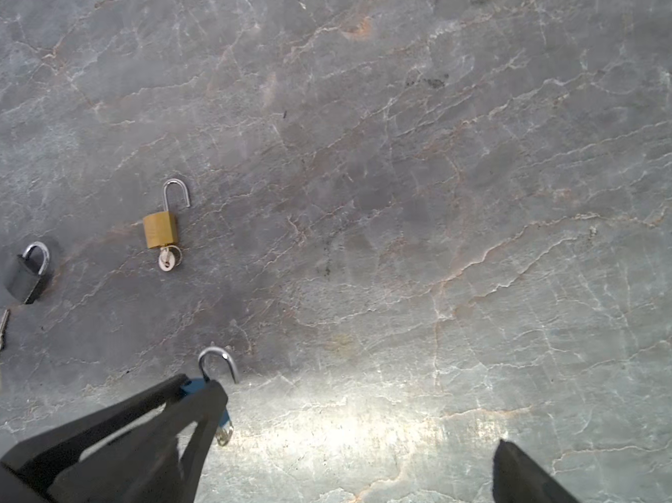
In a mirror-image copy of this photo, is the key at pixel <2, 327> to the right or left of the brass padlock at pixel <162, 237>? Answer: right
Suppose a haze effect is added that grows stronger toward the bottom of the picture; which of the brass padlock at pixel <162, 237> or the key at pixel <2, 327> looks hazier? Answer: the key
If a sheet were pulled sideways across the picture so it covered the black padlock at pixel <25, 277> before the brass padlock at pixel <162, 237>, which side would it come from, left or right? Answer: left
